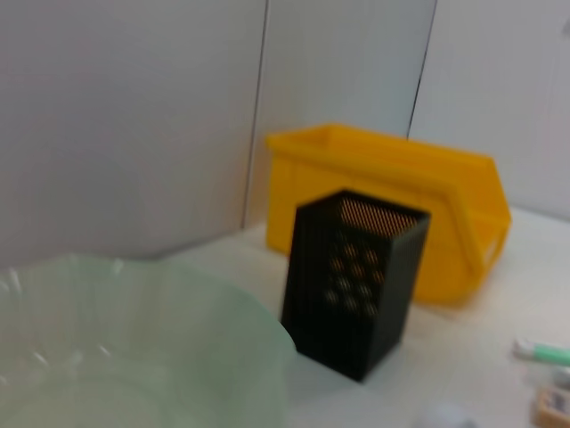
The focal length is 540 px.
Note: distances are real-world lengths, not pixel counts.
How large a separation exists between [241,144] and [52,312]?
0.883 feet

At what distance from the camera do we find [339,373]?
0.370 m

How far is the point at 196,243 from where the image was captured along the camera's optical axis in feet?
1.781

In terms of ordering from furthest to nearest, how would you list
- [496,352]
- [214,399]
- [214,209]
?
[214,209] > [496,352] > [214,399]

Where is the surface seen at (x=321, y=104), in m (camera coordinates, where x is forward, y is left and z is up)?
(0.653, -0.052, 0.135)

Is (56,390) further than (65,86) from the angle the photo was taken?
No

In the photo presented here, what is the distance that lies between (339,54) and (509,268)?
1.020 feet

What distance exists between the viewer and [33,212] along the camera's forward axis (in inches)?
15.36

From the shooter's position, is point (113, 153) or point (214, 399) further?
point (113, 153)

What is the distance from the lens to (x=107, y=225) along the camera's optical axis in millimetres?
447

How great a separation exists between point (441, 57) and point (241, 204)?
0.446m

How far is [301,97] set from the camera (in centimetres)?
61.3

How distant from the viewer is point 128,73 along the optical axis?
0.417 m

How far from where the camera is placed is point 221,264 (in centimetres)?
51.0

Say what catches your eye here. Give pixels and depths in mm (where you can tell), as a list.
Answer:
- pen holder (356, 280): 347 mm
- trash can (402, 196)

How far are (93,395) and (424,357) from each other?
232 millimetres

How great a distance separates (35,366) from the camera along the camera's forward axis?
1.099 feet

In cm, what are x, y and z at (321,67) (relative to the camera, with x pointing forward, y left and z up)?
(62.8, -4.9, 17.2)
